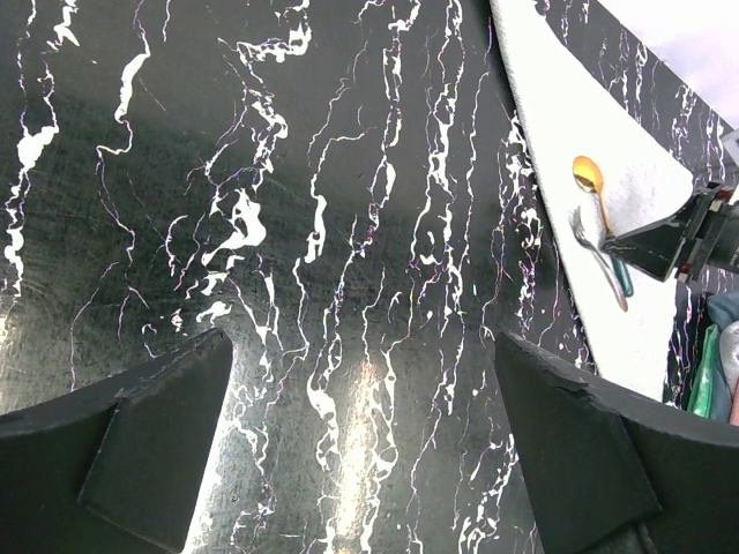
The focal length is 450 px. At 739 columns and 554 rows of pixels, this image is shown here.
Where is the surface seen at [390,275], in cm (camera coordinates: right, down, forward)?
(1.6, -0.5, 37.3)

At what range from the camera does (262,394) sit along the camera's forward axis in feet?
1.018

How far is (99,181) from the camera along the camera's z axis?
0.264 m

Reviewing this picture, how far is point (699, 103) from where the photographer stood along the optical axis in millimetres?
713

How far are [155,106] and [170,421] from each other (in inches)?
9.73

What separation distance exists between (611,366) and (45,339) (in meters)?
0.550

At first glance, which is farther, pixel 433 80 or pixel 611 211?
pixel 611 211

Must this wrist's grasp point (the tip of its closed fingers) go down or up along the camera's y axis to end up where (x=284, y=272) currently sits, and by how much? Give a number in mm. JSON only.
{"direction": "up", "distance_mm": 25}

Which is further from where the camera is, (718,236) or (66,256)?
(718,236)

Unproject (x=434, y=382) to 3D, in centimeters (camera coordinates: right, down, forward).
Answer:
(5.5, 8.8, 39.3)

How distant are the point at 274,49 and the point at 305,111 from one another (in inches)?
1.91

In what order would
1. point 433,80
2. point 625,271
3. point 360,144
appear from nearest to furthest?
point 360,144, point 433,80, point 625,271

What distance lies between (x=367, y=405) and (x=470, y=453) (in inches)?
4.89

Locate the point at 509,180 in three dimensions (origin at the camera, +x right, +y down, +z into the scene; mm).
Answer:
(141, -103, 458)

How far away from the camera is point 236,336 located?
303 millimetres

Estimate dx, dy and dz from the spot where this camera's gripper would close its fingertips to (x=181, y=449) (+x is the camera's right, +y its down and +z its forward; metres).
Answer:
(-0.044, 0.022, -0.041)

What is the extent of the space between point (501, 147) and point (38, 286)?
403mm

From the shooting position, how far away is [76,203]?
257 mm

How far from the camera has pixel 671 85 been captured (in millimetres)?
664

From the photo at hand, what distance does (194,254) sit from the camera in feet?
0.954

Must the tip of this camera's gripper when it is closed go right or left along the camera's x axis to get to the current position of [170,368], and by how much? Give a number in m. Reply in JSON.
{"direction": "left", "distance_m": 0.044}

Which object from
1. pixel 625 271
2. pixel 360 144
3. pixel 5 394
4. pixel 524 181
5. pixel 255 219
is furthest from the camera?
pixel 625 271

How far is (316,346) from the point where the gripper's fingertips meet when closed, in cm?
19.1

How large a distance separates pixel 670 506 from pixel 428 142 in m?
0.373

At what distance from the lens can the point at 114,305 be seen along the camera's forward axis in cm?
26.5

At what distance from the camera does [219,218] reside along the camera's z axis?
301 millimetres

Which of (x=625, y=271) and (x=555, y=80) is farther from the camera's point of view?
(x=625, y=271)
